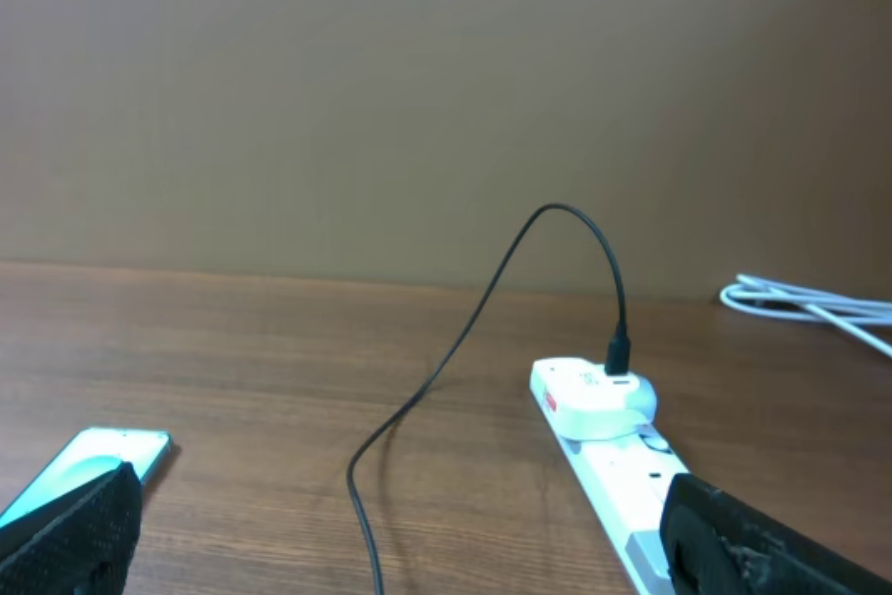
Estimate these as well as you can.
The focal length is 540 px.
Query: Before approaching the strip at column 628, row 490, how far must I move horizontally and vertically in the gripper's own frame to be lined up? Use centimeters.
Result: 13.2 centimeters to the right and 16.3 centimeters down
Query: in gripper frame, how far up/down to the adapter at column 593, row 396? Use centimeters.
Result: 13.2 centimeters down
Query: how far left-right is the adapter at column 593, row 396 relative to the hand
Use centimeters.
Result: 12.2 centimeters to the right
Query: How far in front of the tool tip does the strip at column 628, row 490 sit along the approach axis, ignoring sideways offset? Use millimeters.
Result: about 171 millimeters
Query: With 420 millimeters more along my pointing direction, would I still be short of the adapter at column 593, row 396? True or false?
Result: false
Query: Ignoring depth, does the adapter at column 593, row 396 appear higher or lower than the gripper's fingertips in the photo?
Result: higher
